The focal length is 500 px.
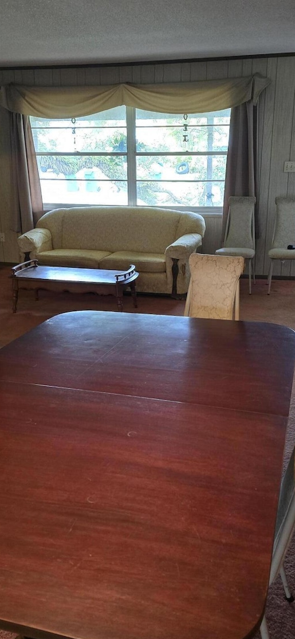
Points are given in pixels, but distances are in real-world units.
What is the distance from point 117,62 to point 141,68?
0.26 metres

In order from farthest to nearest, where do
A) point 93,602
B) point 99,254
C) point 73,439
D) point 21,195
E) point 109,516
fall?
point 21,195
point 99,254
point 73,439
point 109,516
point 93,602

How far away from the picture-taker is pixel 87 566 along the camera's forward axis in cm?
81

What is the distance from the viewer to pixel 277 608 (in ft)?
4.99

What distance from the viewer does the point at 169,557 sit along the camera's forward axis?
0.83 metres

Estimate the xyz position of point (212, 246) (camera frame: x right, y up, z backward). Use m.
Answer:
(0.74, 0.83, -5.77)

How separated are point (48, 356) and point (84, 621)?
110 centimetres

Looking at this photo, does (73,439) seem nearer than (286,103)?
Yes

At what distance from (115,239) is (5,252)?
185 cm

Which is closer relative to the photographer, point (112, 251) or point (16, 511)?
point (16, 511)

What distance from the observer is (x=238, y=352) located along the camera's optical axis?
1.78 meters

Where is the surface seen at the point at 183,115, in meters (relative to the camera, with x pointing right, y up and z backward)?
(0.39, 2.21, -5.52)

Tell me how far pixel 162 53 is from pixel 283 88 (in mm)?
1268

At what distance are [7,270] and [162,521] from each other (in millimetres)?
5706

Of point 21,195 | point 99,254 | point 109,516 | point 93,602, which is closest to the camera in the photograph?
point 93,602

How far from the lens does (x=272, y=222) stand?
5.54 meters

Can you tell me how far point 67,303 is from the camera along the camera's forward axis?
16.1ft

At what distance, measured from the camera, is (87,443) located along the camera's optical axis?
118 centimetres

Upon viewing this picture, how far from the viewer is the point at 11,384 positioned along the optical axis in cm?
150

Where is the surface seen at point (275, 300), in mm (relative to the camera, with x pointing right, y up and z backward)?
(1237, 181, -4850)

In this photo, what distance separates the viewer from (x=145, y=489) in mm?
1002

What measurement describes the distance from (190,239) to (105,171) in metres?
1.70

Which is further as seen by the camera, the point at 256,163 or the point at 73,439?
the point at 256,163
